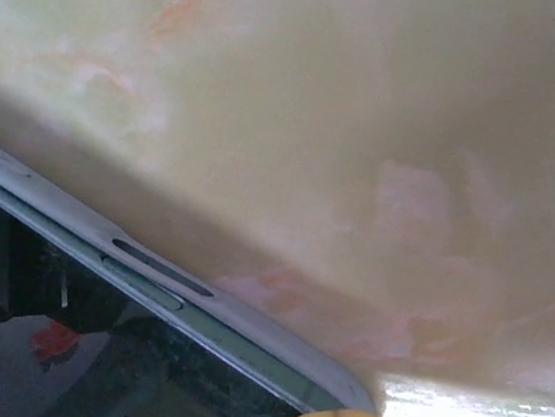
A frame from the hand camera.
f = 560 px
i need the depth for pixel <128, 118>
Use inches. Format: JSON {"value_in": 4.4}
i need the depth for pixel <445, 290>
Use inches. Format: JSON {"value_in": 3.9}
i need the depth for the phone at <9, 360>
Use inches. Format: JSON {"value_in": 4.9}
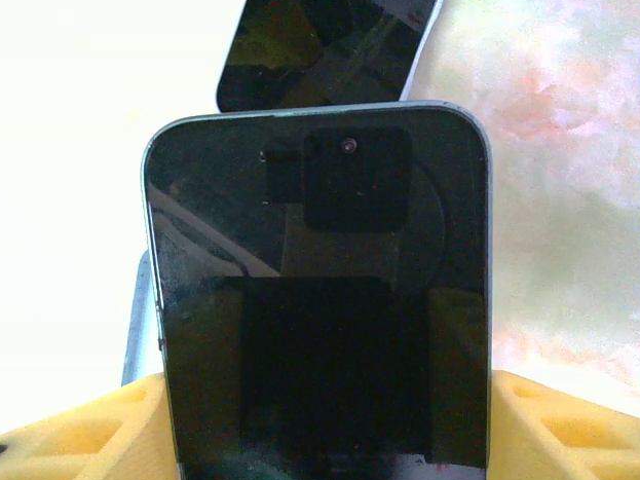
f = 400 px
i need the depth for the phone at <321, 302>
Use inches. Format: JSON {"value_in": 3.2}
i need the depth for pixel <8, 453>
Use inches. Format: JSON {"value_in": 2.5}
i need the depth for pixel <46, 406>
Use inches. Format: JSON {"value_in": 7.0}
